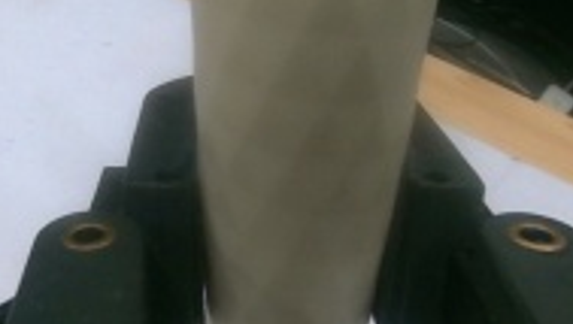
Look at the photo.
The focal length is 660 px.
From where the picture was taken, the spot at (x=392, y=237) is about 8.2 cm away.
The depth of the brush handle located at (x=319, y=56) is 5.8 cm.
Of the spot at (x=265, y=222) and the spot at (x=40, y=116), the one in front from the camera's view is the spot at (x=265, y=222).
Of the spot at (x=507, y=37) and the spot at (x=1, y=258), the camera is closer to the spot at (x=1, y=258).
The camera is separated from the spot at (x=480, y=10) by 194.0 cm.
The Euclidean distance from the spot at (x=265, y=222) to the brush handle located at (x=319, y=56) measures 2.1 cm.
